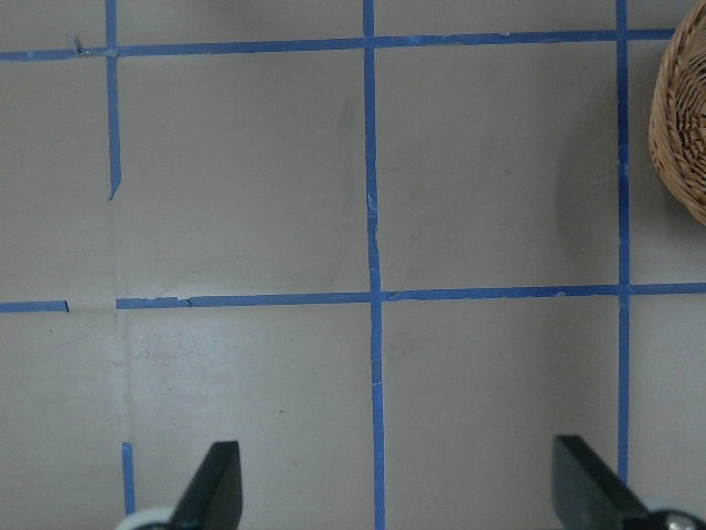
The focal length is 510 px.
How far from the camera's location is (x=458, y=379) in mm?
492

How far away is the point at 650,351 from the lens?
1.603ft

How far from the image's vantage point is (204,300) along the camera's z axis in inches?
19.31

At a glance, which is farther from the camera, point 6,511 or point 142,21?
point 6,511

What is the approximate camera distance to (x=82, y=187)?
0.49 m

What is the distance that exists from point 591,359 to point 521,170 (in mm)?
192

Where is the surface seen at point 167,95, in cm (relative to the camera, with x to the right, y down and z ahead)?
(-17.6, -15.9, 48.0)

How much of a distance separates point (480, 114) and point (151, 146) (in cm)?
30.9

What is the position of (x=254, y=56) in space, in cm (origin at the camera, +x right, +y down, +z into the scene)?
(-9.4, -19.4, 47.7)

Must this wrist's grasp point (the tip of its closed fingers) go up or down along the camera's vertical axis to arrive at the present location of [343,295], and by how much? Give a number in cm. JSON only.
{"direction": "up", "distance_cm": 2.9}

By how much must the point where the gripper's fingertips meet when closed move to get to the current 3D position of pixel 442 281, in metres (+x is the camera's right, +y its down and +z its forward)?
(0.071, -0.042, 0.327)

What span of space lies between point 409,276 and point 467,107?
0.545 ft

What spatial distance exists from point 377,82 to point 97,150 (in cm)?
27.2

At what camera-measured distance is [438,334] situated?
49.0cm

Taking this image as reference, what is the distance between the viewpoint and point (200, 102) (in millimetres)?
480

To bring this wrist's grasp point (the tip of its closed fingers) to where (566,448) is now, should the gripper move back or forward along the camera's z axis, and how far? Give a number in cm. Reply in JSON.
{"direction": "back", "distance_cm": 2.4}

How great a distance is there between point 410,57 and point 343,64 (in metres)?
0.06

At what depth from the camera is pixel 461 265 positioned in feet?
1.59

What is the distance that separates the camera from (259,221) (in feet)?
1.59

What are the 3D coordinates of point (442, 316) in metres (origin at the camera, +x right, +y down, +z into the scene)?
(0.083, 0.049, 0.489)

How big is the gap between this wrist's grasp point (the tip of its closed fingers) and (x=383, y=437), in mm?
354

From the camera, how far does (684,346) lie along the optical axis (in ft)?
1.60

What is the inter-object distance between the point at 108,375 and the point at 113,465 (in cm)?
8.9
